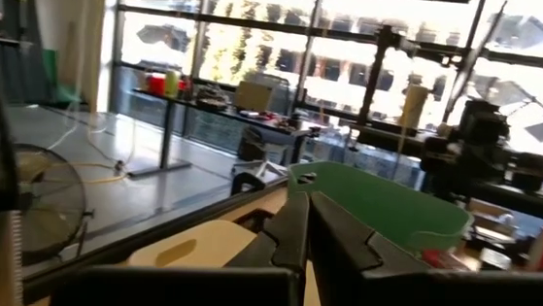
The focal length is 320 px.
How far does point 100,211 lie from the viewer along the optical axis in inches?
84.74

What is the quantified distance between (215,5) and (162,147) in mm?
1759

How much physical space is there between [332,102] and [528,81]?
1660 millimetres

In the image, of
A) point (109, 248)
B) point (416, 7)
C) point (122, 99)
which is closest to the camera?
point (109, 248)

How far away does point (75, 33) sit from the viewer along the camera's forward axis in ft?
12.463

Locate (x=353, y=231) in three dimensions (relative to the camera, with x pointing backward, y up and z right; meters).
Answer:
(-0.074, -0.019, 0.019)

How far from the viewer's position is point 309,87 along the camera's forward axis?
332.7 cm

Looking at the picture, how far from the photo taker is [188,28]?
147.24 inches

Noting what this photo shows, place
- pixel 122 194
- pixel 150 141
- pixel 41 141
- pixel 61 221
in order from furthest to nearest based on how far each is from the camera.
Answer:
pixel 150 141 > pixel 41 141 > pixel 122 194 > pixel 61 221

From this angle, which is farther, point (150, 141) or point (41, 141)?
point (150, 141)

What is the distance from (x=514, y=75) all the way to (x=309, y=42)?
184.2 cm

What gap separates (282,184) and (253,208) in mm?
170

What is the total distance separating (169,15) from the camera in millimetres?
3812

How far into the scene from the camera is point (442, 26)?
2795mm

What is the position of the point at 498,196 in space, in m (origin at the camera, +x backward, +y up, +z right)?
(-0.993, -0.141, 0.733)

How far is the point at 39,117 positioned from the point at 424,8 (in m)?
4.415

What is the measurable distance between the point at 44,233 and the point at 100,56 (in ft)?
10.629

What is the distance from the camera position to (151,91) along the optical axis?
2.518 metres

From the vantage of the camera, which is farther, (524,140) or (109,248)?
(524,140)

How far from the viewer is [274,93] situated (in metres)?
2.556

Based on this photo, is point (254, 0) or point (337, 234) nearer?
point (337, 234)

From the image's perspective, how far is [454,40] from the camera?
9.124 ft

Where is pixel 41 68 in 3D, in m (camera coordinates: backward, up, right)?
(-3.685, 0.990, -2.694)
